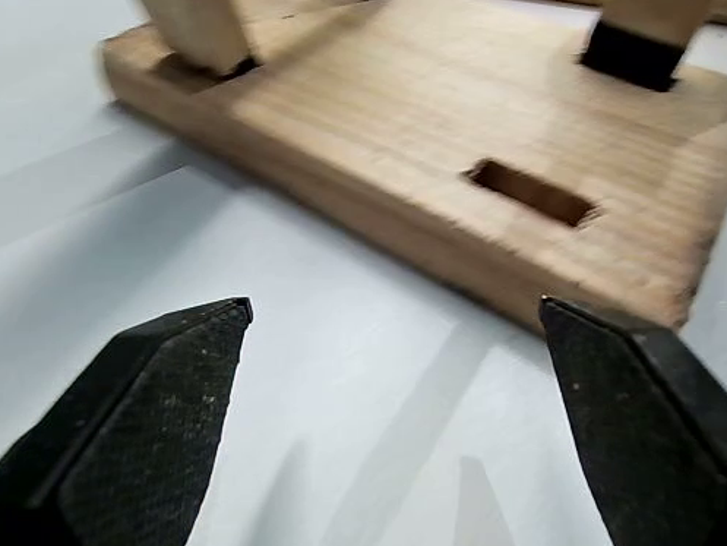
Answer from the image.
At what distance from the camera does the point at (579, 262) appear? I need it in inches. Answer: The camera sees the point at (579, 262) at a depth of 4.7 inches.
Looking at this photo, what's the depth of the point at (474, 514)? I need it in inches. Answer: By my estimate, the point at (474, 514) is 4.2 inches from the camera.
Is the point at (677, 65) nearer than 10 inches to the camera or not? Answer: Yes.
